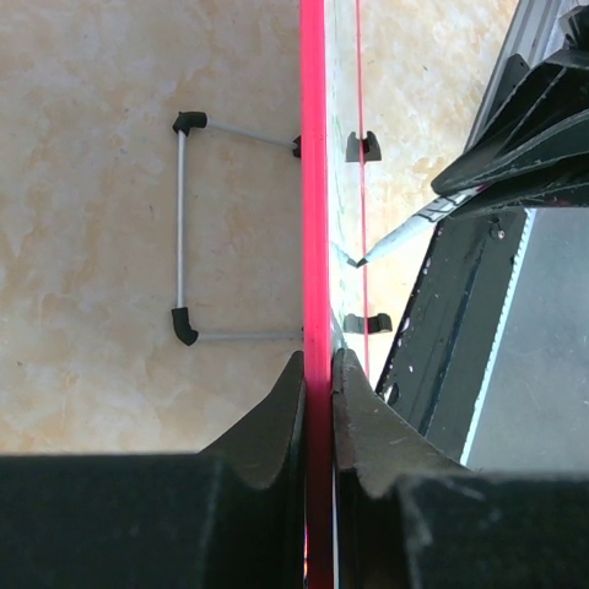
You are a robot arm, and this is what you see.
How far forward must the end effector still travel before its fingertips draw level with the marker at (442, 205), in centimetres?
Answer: 12.7
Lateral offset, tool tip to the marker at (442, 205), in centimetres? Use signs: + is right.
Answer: +6.0
